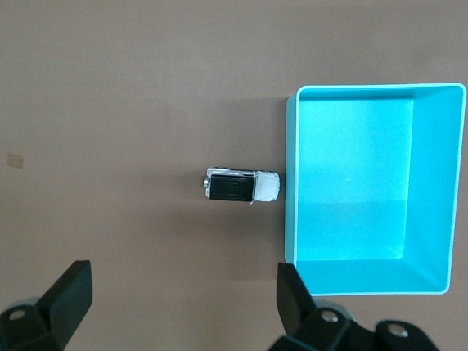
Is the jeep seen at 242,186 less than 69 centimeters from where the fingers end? yep
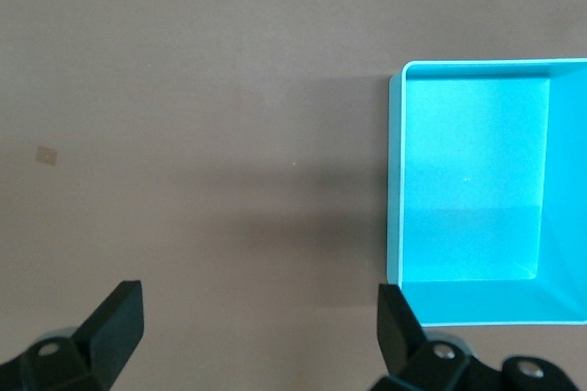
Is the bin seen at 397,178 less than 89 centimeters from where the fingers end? yep
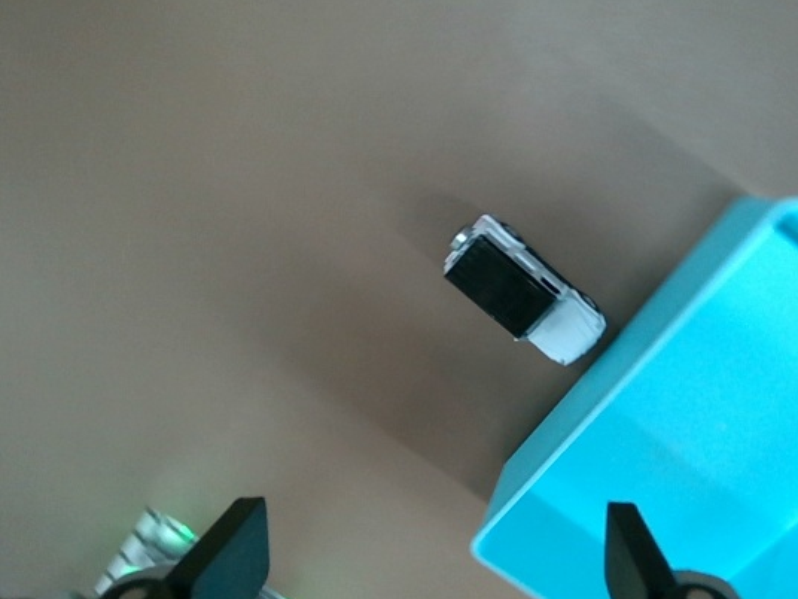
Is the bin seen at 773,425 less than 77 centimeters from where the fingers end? yep
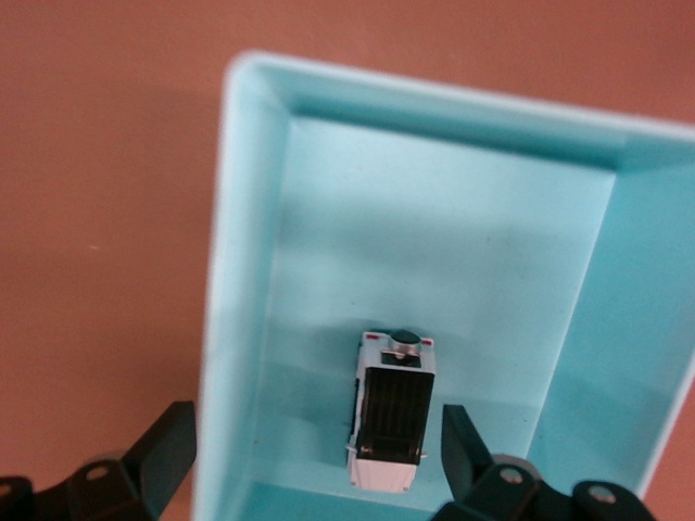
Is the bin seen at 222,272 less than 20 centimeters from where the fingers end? yep
